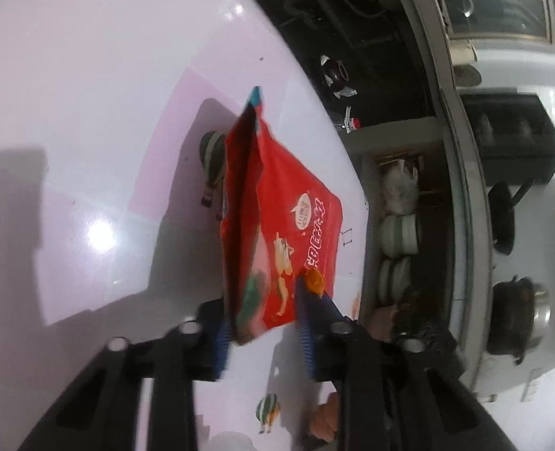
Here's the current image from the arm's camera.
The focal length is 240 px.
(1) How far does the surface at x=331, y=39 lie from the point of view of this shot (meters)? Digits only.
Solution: 0.899
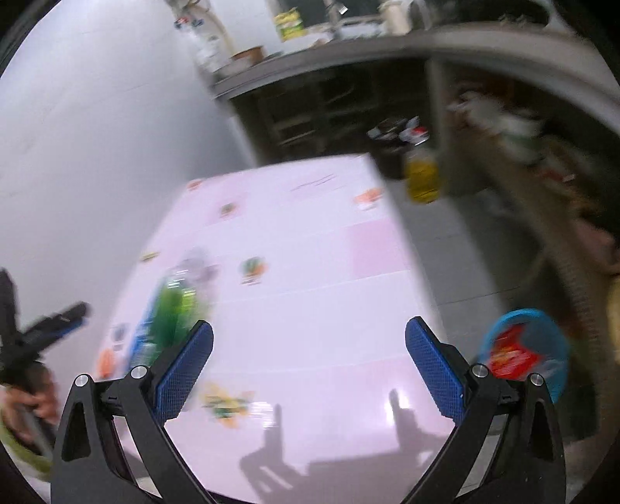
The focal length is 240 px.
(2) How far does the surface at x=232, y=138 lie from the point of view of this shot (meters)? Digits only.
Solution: 1.114
